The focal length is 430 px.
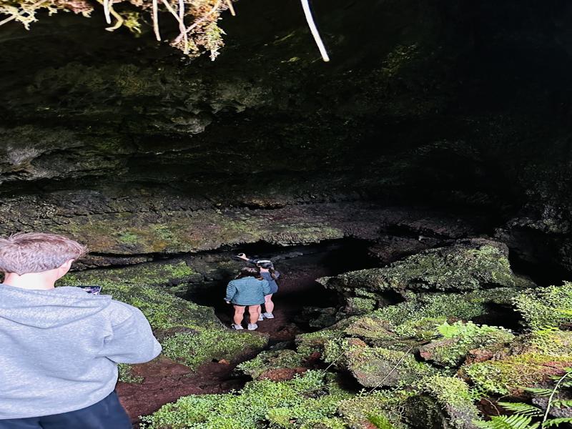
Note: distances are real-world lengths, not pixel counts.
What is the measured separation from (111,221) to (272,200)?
3.37 metres

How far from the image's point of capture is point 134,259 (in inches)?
331

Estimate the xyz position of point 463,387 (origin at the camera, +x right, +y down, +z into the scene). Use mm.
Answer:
(1137, 1105, 2740)

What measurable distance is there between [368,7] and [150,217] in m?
5.78

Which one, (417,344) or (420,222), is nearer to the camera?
(417,344)

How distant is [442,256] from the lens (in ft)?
23.5

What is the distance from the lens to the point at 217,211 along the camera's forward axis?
9.31 m

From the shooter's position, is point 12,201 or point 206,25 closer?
point 206,25

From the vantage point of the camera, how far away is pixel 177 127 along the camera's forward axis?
625 centimetres

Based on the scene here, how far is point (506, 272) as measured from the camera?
6484mm

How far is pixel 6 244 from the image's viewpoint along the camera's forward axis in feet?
6.41

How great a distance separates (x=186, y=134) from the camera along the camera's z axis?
689 cm

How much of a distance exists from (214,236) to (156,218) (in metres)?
1.21

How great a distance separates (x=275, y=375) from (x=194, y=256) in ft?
18.4

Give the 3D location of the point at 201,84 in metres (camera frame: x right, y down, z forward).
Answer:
(-1.07, -1.66, 5.43)

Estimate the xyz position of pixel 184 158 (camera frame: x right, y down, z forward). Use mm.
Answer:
(-1807, -1002, 7645)

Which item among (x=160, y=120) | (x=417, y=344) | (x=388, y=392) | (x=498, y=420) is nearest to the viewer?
(x=498, y=420)

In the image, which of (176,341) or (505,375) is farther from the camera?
(176,341)

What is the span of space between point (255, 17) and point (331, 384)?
3.59m

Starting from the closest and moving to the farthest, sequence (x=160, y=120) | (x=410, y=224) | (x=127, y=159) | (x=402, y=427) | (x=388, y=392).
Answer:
(x=402, y=427) < (x=388, y=392) < (x=160, y=120) < (x=127, y=159) < (x=410, y=224)

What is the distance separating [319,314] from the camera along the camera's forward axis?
789 centimetres

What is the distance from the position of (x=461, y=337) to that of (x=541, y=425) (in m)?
1.59

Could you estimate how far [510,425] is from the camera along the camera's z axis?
204 cm
